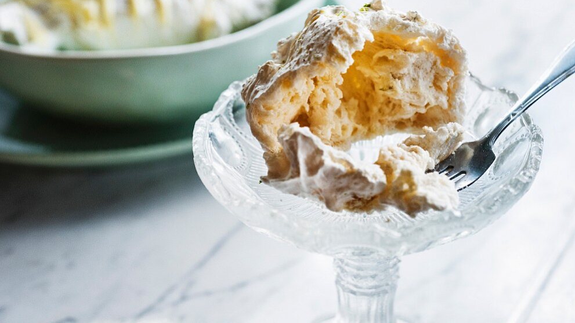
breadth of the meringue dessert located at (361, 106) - 3.2in
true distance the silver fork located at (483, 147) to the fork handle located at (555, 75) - 1.7in
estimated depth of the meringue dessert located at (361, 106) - 17.5in
